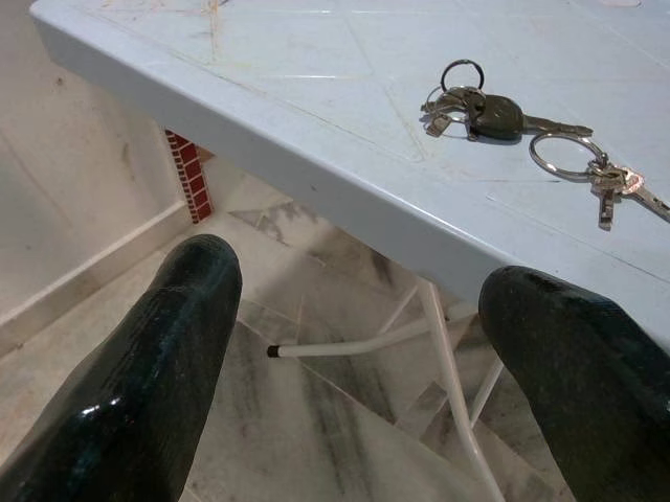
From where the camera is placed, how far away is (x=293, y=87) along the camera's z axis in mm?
272

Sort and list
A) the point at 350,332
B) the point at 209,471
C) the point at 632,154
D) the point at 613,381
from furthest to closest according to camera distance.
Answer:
the point at 350,332, the point at 209,471, the point at 632,154, the point at 613,381

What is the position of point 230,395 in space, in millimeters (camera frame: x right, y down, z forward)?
(-220, 299, 872)

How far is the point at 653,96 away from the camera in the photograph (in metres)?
0.290

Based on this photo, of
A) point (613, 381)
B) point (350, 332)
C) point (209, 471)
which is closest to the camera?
point (613, 381)

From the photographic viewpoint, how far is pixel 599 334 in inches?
2.66

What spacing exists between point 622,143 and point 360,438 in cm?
74.0

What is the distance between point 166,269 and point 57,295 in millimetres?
1026

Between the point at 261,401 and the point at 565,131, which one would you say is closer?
the point at 565,131

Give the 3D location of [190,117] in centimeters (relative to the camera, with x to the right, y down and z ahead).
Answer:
(-9.5, -8.4, 27.2)

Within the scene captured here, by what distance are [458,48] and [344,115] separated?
0.129m

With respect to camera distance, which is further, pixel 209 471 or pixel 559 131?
pixel 209 471

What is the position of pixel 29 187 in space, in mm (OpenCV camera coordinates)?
(-579, -116, 800)

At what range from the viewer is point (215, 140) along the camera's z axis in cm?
26.8

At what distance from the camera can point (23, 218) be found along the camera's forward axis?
2.672 feet

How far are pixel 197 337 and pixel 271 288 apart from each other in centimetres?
95.2

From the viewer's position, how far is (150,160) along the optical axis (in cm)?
94.9

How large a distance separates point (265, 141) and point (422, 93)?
0.108m

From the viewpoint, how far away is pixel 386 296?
100.5 centimetres

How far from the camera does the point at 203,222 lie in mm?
1135

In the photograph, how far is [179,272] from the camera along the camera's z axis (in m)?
0.081

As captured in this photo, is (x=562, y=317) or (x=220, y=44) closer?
(x=562, y=317)

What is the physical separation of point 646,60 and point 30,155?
0.917m
